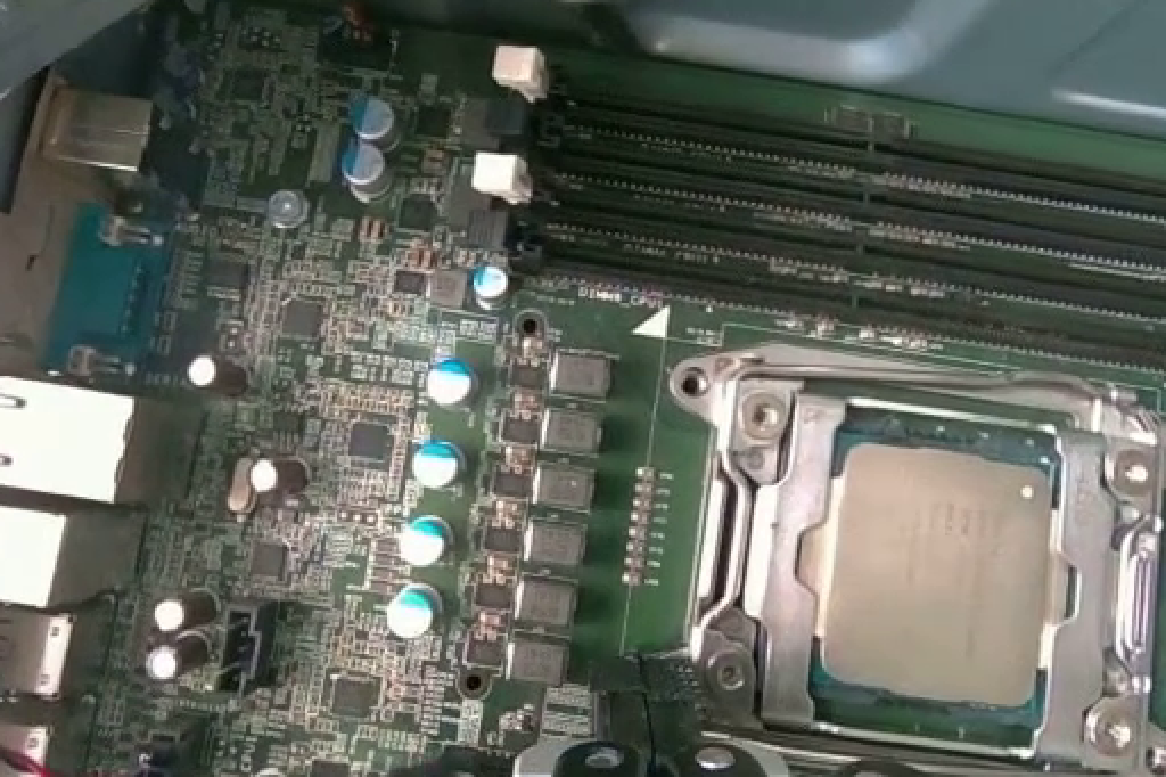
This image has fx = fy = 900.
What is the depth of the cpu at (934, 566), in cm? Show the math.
True size ≈ 4.5 cm
Edge pixels: (914, 699), (953, 451)
Apparent size = √((953 − 914)² + (699 − 451)²) = 251 px
Distance = focal length × true size ÷ apparent size = 900 × 4.5 ÷ 251 = 16.1 cm
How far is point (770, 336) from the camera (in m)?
0.175
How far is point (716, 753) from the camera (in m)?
0.114
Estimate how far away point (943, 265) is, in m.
0.176
